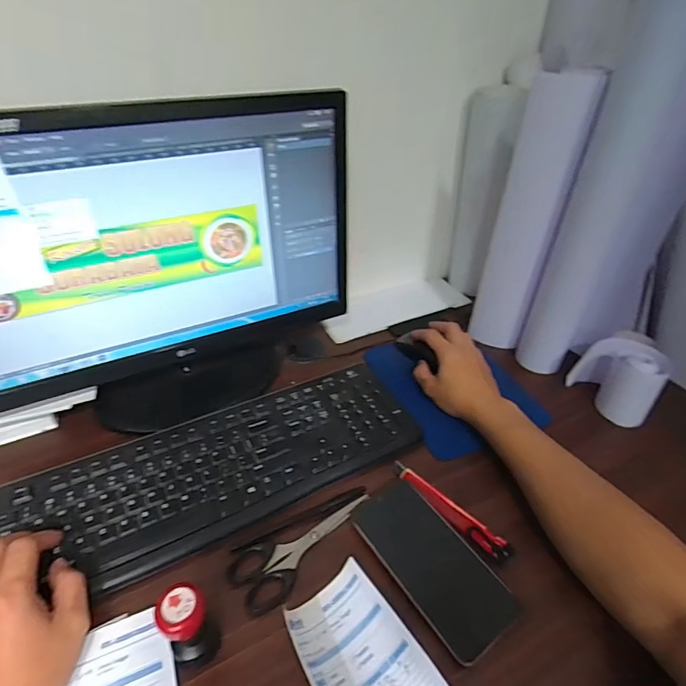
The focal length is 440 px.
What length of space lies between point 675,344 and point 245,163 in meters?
0.869

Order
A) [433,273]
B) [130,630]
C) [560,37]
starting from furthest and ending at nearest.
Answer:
[433,273] → [560,37] → [130,630]

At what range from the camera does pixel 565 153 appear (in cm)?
49.6

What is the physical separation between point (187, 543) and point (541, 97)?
0.593 metres

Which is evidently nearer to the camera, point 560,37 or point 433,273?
point 560,37

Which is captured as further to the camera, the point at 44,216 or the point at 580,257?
the point at 580,257

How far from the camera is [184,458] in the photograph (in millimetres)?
485

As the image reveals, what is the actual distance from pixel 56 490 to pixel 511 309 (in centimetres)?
59.9

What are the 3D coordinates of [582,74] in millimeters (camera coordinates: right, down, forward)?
(249, -279, 458)

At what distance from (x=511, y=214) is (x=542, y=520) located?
360 millimetres

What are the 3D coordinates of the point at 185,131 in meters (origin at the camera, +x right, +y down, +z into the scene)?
(-0.146, -0.196, 0.408)

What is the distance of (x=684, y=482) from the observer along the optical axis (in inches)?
32.08

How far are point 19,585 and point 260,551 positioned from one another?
188 mm

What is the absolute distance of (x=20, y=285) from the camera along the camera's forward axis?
1.352 ft

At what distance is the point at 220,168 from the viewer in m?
0.439

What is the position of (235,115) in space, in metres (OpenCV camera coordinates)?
(-0.103, -0.218, 0.421)

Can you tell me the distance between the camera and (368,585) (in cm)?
38.3

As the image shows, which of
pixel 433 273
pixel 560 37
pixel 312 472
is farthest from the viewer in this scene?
pixel 433 273

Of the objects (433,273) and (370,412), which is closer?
(370,412)

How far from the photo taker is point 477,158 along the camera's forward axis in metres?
0.682

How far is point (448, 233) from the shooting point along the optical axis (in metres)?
0.777

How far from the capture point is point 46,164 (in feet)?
1.216

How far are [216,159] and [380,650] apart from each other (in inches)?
18.26
